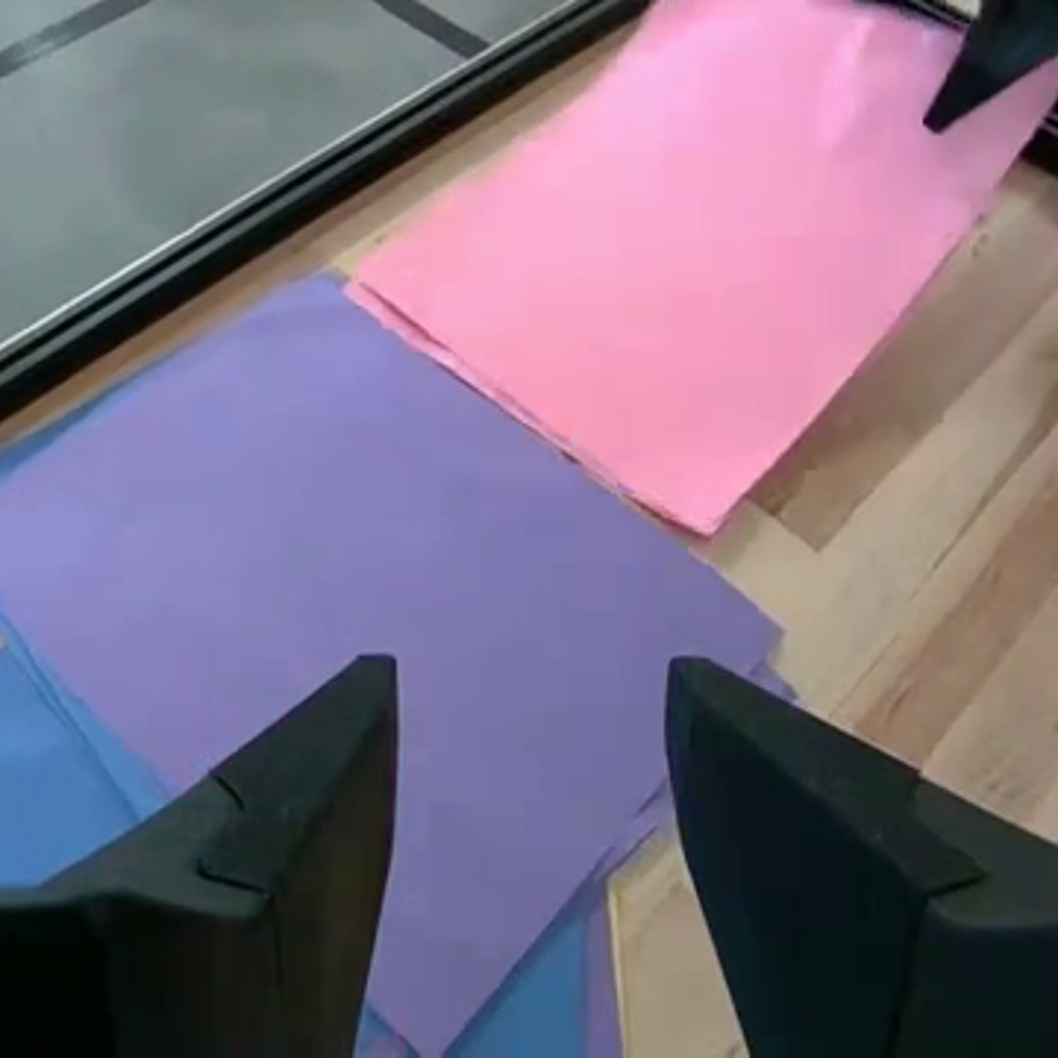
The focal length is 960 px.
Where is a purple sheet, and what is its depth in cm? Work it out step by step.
Pixel: (295, 515)
Opposite edges: (148, 391), (607, 850)
Size in pixels = √((607 − 148)² + (850 − 391)²) = 649 px
True size ≈ 30.3 cm
Depth = focal length × true size ÷ size in pixels = 960 × 30.3 ÷ 649 = 44.8 cm
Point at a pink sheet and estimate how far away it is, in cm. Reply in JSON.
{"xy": [659, 280], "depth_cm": 51.9}
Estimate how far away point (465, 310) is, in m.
0.505
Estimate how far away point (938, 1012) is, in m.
0.057
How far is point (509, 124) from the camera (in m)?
0.582
